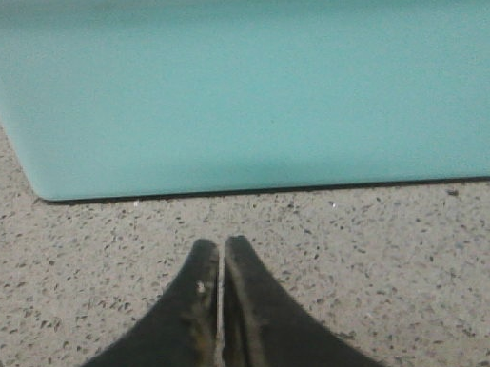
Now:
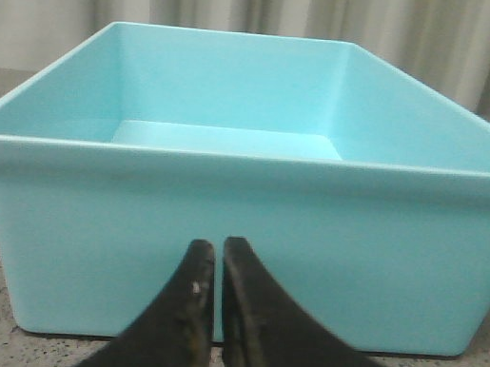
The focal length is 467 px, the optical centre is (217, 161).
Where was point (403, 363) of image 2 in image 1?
[450, 188]
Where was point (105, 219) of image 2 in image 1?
[98, 61]
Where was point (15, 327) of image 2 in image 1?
[36, 199]
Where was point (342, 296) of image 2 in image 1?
[375, 121]
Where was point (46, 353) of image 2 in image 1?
[70, 218]
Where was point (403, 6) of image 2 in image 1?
out of view
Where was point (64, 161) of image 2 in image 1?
out of view
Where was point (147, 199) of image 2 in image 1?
[141, 29]
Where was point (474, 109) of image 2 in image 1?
out of view
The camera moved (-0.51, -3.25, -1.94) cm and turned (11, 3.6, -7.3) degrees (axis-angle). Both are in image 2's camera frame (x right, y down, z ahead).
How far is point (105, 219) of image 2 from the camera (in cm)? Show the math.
Match in image 1: (98, 61)
Lens distortion: small
Corrected for the turn = (98, 61) rotated by (-11, -3.6, 7.3) degrees = (78, 135)
Shift in y = 135 - 219 = -84 px
Pixels from centre = 135 - 161 = -26 px
Depth = (focal length · move down - pixels from centre · move ahead) / shift = (467 · (-3.25) - (-26) · (-1.94)) / (-84) = (-1517.75 - 50.44) / (-84) = -1568.19 / (-84) = 18.7 cm
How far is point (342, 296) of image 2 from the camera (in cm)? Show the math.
Match in image 1: (375, 121)
Lens distortion: small
Corrected for the turn = (375, 121) rotated by (-11, -3.6, 7.3) degrees = (342, 229)
Shift in y = 229 - 296 = -67 px
Pixels from centre = 229 - 161 = 68 px
Depth = (focal length · move down - pixels from centre · move ahead) / shift = (467 · (-3.25) - 68 · (-1.94)) / (-67) = (-1517.75 - (-131.92)) / (-67) = -1385.83 / (-67) = 20.7 cm
